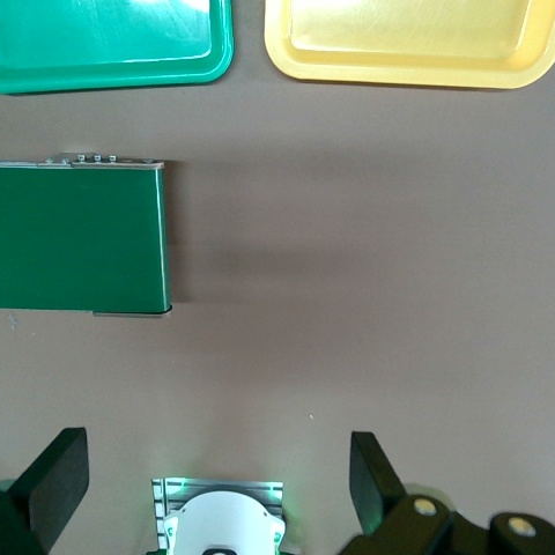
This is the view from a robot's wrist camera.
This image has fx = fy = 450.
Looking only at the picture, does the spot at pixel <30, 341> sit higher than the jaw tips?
Yes.
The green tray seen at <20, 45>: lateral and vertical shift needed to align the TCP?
21.1 centimetres left, 25.4 centimetres up.
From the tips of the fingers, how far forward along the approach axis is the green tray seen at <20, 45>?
29.8 centimetres.
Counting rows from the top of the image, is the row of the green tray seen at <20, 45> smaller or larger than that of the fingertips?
Smaller.
